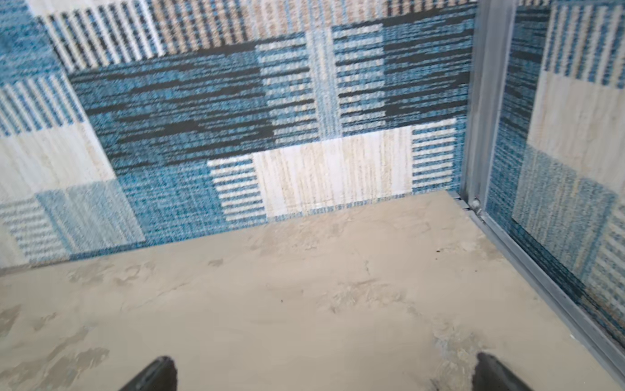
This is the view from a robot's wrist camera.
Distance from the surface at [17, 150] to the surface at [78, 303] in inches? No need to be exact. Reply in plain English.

The vector from the surface at [78, 303] to the surface at [17, 150] has a length of 9 inches.

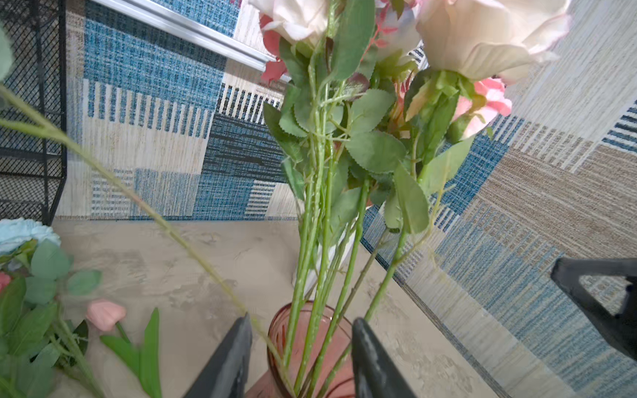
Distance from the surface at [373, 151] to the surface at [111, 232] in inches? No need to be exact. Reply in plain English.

The vector from the surface at [111, 232] to the surface at [373, 151] has a length of 20 inches.

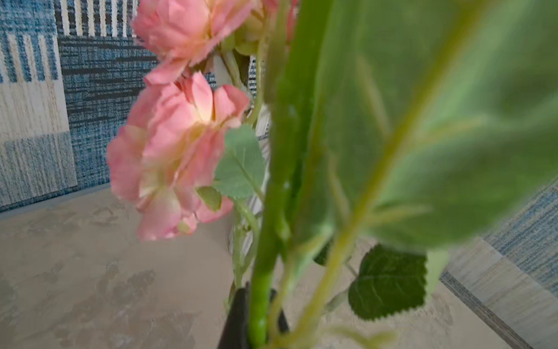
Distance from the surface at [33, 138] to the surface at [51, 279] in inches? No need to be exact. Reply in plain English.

The vector from the surface at [51, 279] to the surface at [33, 138] has a length of 7 inches.

